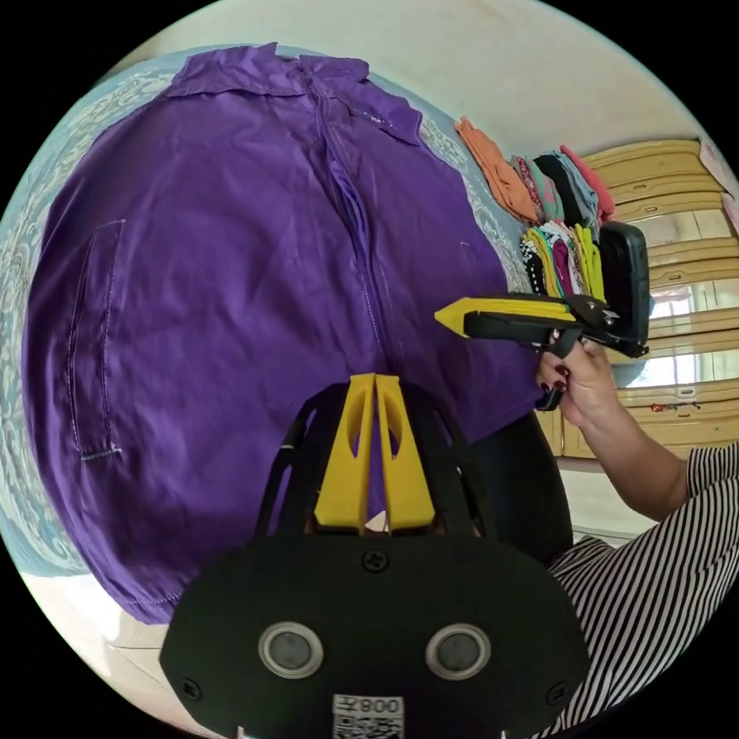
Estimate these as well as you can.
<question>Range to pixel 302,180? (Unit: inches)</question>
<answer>9.3</answer>
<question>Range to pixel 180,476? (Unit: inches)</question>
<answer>5.6</answer>
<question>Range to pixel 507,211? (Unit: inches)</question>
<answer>29.1</answer>
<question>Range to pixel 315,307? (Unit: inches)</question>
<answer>8.9</answer>
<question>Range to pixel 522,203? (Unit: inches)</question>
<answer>28.2</answer>
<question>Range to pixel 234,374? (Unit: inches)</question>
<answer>7.0</answer>
